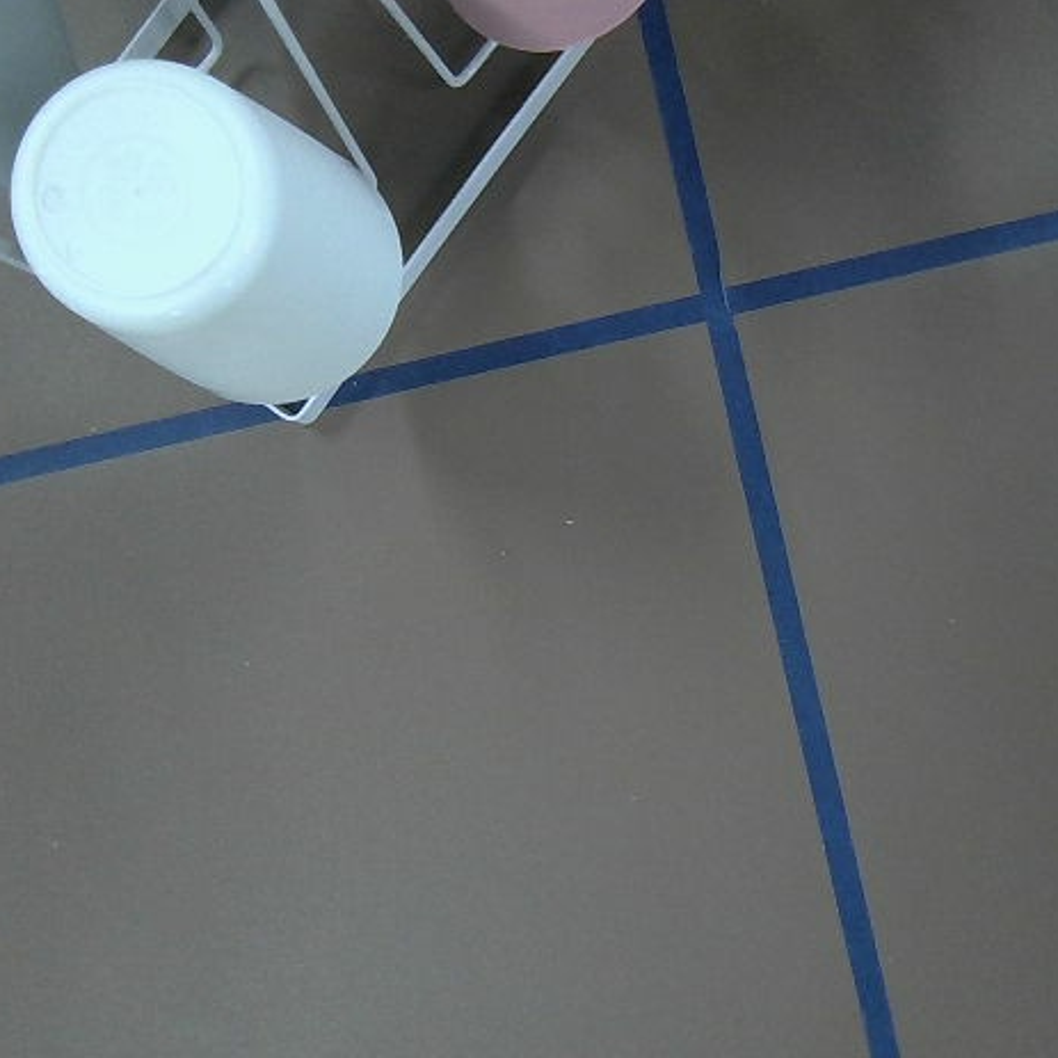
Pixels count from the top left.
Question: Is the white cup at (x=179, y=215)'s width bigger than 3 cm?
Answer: Yes

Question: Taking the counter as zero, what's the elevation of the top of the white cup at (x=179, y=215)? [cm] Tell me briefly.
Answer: Its top is 16.3 cm up.

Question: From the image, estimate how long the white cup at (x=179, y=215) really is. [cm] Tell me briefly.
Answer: 9.7 cm, roughly.

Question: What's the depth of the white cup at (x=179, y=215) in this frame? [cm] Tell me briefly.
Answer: Roughly 22.0 cm from the viewpoint.

